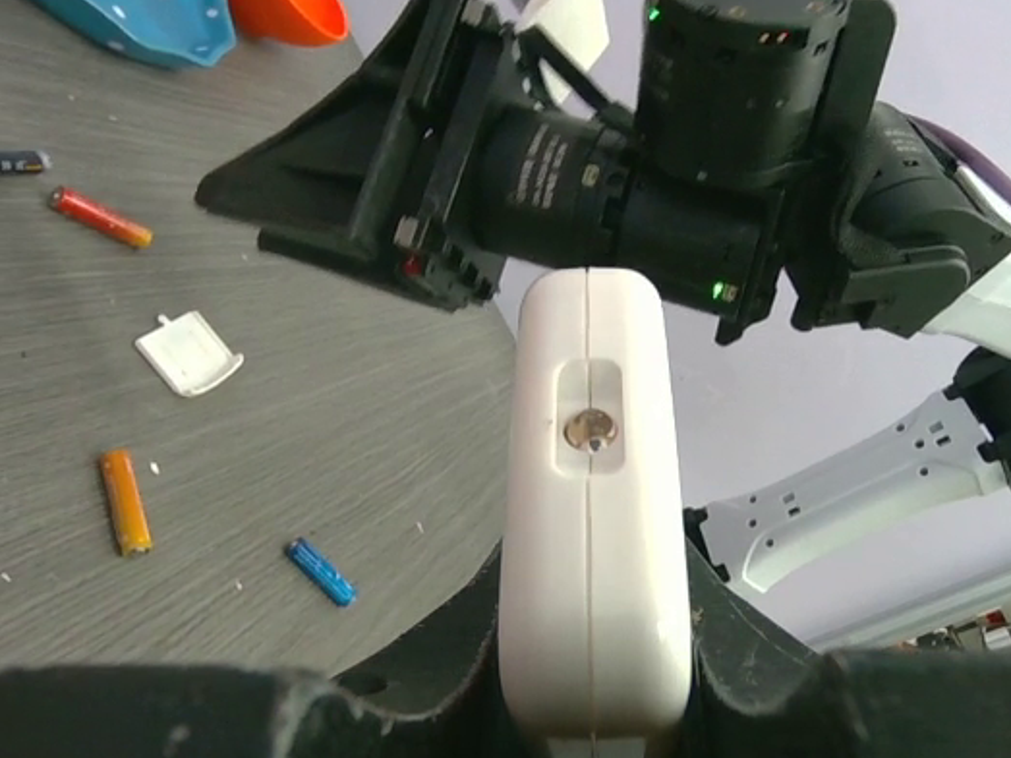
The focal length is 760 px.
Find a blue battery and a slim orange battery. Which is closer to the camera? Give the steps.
Blue battery: at (302, 553), depth ≈ 37.4 cm
Slim orange battery: at (132, 530), depth ≈ 29.2 cm
Comparison: 29.2 < 37.4
Closer to the camera: slim orange battery
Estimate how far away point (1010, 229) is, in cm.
28.1
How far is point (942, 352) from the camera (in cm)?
80.2
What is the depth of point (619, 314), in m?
0.09
